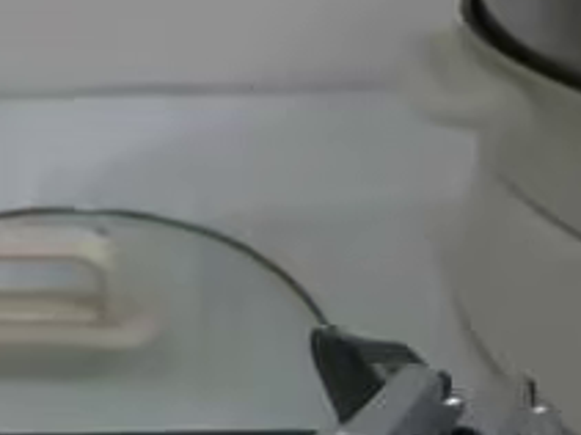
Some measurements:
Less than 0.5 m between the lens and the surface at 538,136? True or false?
True
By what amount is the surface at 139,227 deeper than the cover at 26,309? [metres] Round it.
Close to 0.13 m.
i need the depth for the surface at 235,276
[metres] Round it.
Maybe 0.47 m.
